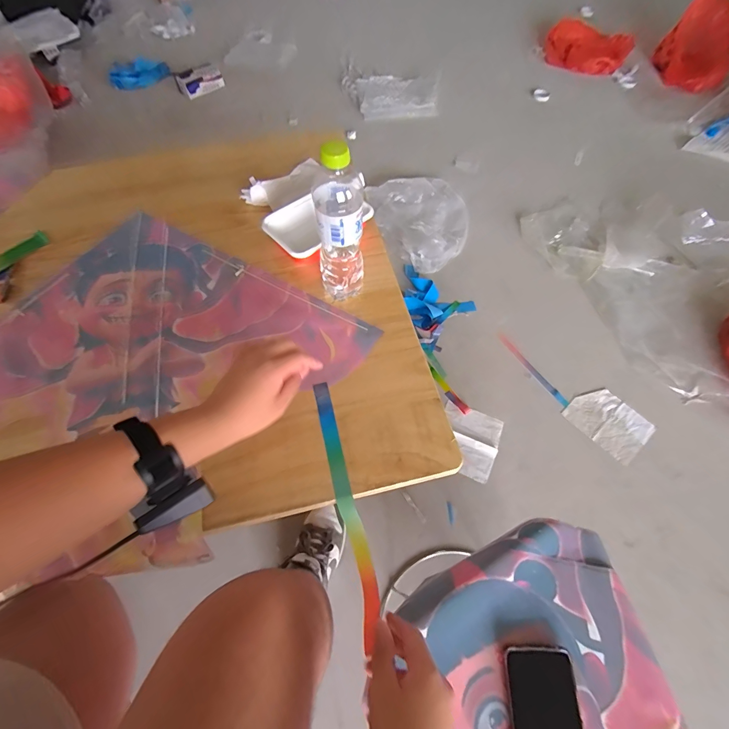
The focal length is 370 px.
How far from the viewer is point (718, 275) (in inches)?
46.48

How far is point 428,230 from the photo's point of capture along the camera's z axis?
1.283 metres

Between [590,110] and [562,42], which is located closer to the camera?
[590,110]

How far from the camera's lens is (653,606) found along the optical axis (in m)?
0.793

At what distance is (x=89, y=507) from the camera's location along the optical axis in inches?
12.41

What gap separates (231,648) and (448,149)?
1726 millimetres

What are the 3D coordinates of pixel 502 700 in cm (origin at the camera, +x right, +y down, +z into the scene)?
(15.6, 38.0, 42.0)

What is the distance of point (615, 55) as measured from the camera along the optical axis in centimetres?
194.0

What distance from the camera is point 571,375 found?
1.041 meters

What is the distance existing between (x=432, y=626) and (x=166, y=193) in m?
0.878

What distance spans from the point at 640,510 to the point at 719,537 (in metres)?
0.186

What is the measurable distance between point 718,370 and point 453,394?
765 millimetres

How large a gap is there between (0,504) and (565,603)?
0.590 meters

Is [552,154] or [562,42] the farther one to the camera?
[562,42]

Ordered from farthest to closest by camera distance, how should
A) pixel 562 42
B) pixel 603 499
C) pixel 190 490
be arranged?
pixel 562 42 > pixel 603 499 > pixel 190 490

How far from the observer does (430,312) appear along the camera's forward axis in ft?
3.724

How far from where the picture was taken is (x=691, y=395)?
40.24 inches

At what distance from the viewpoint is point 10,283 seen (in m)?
0.659

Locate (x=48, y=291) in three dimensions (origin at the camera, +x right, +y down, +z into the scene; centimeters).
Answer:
(-53.6, -12.4, 63.0)

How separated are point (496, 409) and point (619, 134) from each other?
4.850 ft

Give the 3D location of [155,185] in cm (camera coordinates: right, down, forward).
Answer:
(-43.1, -36.9, 76.6)

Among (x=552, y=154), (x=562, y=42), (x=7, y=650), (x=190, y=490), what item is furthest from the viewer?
(x=562, y=42)
